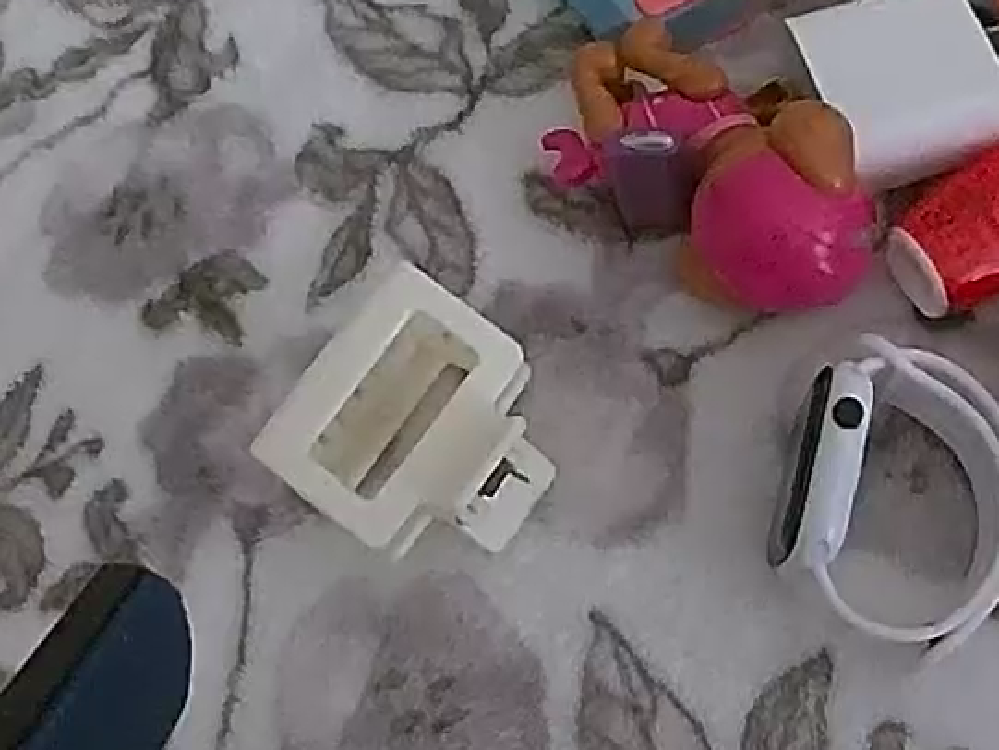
**Question:** In a 1x2 grid whose cells are indexed by decreasing x, which cell contains the white watch, column 1 or column 0?
**Answer:** column 0

**Question:** Which way should I slide the crop box to centre the white watch, right or left?
**Answer:** right

